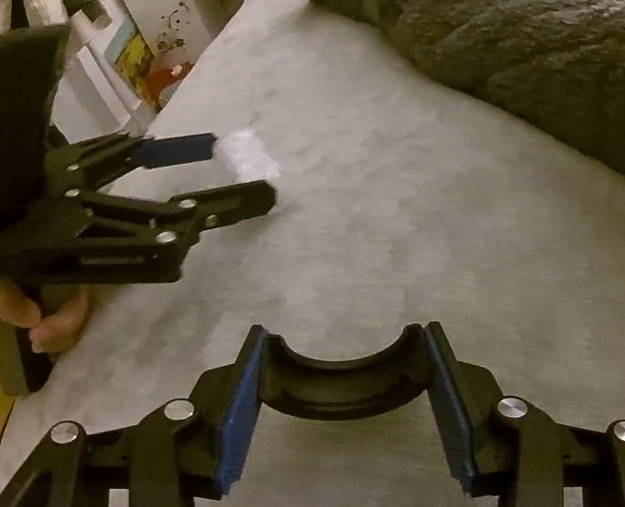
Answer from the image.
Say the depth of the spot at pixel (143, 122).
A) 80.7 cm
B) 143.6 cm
B) 143.6 cm
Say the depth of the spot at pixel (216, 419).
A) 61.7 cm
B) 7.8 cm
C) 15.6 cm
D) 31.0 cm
B) 7.8 cm
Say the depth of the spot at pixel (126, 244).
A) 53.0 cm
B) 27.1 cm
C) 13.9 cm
C) 13.9 cm
